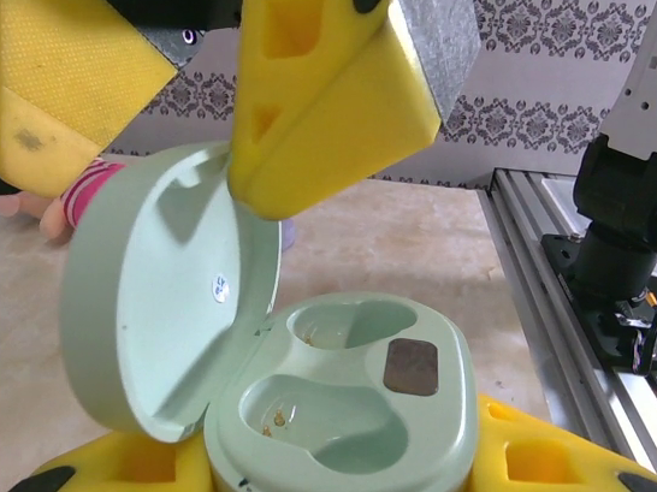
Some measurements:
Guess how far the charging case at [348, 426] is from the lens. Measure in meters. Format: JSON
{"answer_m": 0.068}
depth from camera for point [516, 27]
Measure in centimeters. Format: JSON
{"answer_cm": 61.9}
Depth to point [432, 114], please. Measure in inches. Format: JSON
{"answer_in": 3.3}
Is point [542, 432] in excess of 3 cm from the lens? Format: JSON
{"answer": true}
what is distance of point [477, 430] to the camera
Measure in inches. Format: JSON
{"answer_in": 2.6}
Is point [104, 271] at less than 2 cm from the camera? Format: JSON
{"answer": false}
